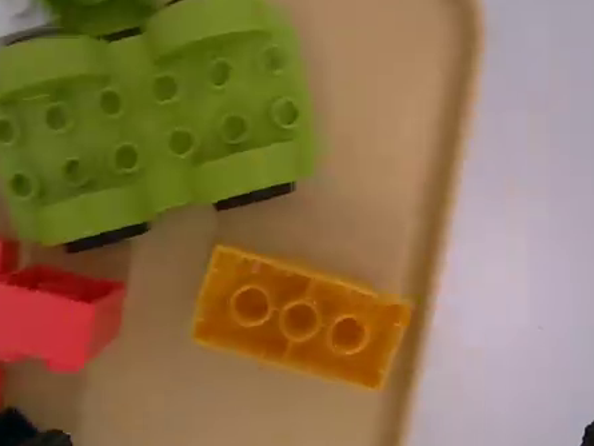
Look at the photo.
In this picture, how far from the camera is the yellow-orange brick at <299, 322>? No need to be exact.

The yellow-orange brick at <299, 322> sits about 7 in away.

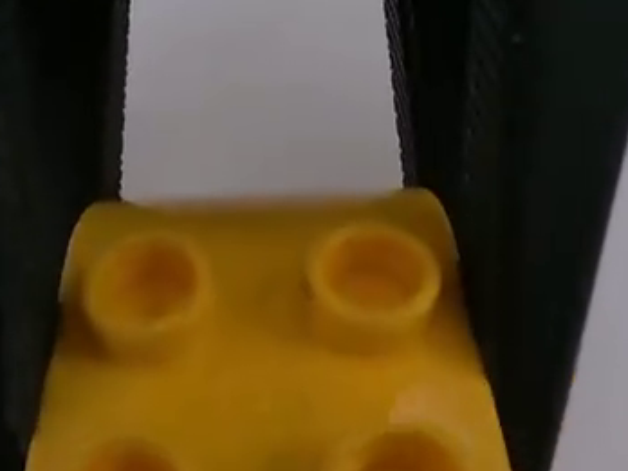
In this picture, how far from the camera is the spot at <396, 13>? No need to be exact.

The spot at <396, 13> sits about 3 in away.

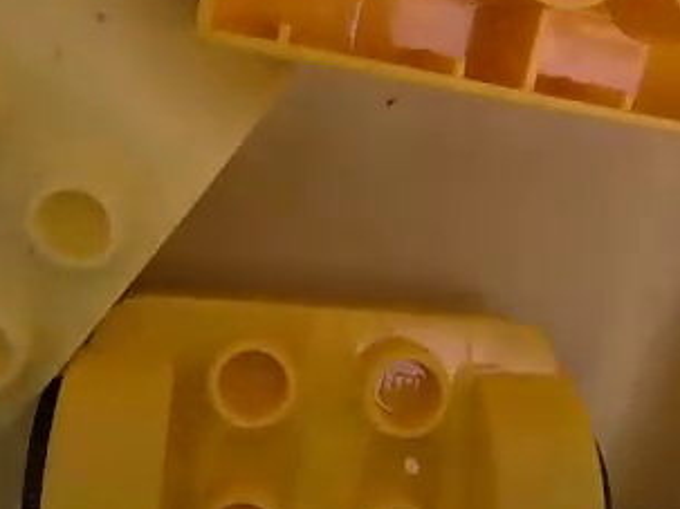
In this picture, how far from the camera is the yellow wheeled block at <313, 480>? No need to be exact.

The yellow wheeled block at <313, 480> sits about 4 in away.

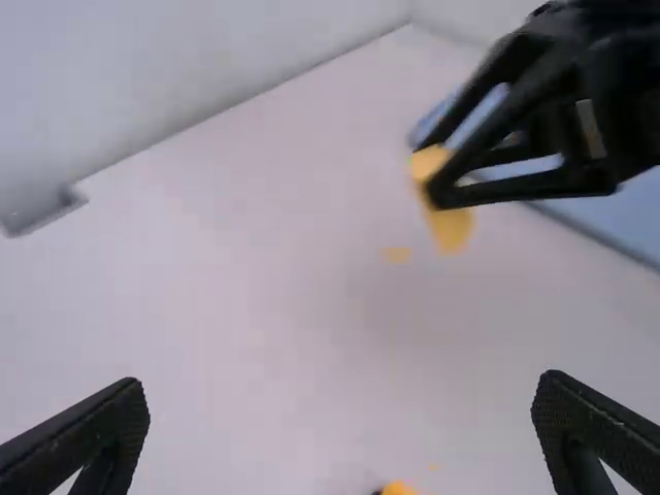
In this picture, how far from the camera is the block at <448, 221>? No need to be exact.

The block at <448, 221> sits about 8 in away.

